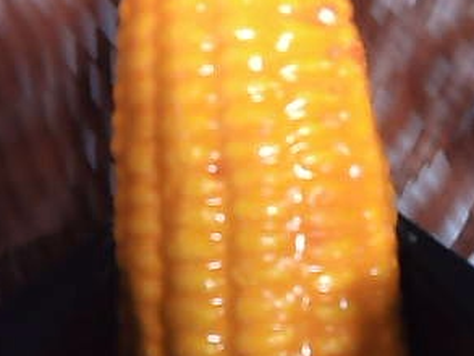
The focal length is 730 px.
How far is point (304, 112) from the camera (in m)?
0.11
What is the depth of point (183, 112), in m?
0.11
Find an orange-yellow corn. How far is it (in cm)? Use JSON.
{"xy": [248, 190], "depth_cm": 10.4}
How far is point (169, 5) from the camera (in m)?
0.11
